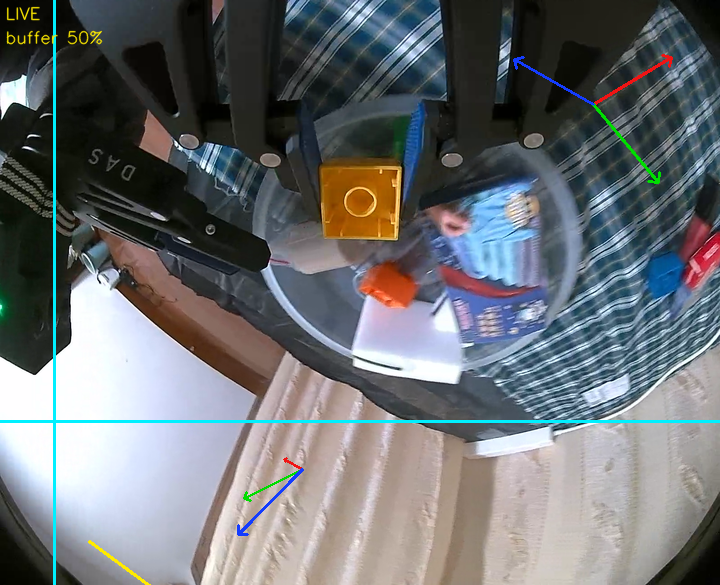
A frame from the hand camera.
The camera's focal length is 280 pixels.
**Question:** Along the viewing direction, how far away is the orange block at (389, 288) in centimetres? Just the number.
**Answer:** 19.1

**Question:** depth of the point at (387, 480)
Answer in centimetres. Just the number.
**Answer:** 48.2

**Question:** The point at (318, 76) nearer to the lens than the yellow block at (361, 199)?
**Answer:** No.

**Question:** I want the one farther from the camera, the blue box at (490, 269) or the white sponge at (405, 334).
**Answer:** white sponge

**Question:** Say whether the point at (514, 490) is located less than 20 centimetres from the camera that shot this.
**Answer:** No.

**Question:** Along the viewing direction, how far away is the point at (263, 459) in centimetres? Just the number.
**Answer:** 99.1

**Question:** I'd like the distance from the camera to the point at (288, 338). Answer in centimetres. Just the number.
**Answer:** 32.2

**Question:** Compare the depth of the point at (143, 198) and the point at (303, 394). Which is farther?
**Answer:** point at (303, 394)

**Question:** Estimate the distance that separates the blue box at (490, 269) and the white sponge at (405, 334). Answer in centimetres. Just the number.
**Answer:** 9.4

